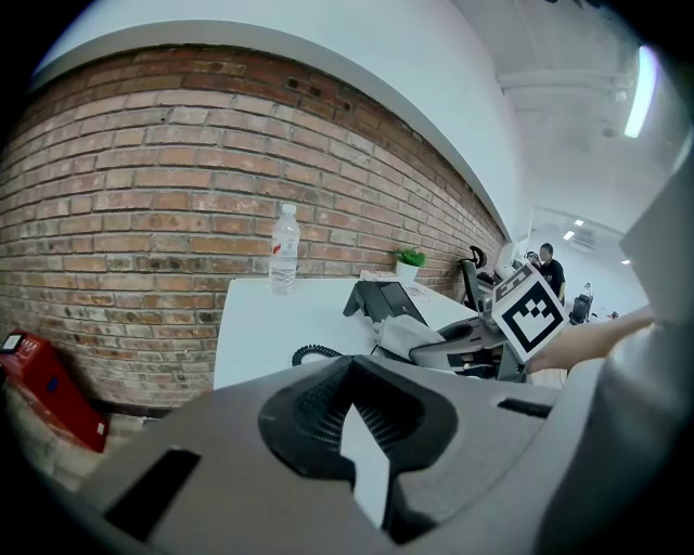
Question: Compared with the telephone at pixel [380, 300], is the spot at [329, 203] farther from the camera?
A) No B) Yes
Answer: B

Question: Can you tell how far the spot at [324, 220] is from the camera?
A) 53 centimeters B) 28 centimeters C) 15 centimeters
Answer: A

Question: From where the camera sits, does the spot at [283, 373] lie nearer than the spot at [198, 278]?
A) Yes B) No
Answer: A

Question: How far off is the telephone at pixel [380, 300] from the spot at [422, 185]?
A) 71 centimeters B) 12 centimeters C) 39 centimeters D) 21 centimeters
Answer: A

